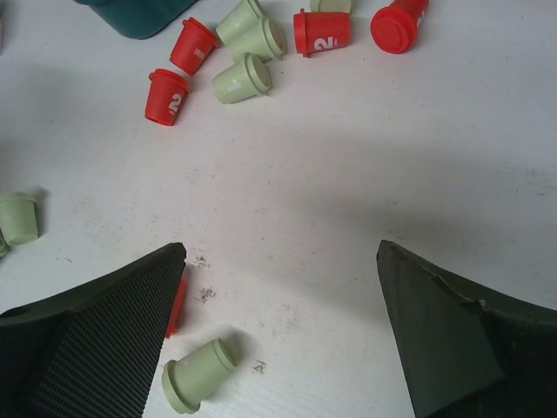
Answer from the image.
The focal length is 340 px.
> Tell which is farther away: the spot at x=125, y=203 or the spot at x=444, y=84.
The spot at x=125, y=203.
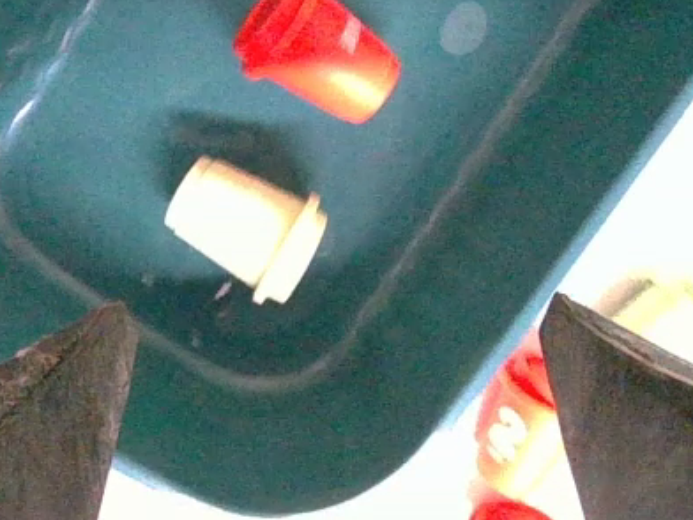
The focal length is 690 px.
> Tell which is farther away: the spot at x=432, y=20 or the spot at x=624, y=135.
The spot at x=432, y=20.
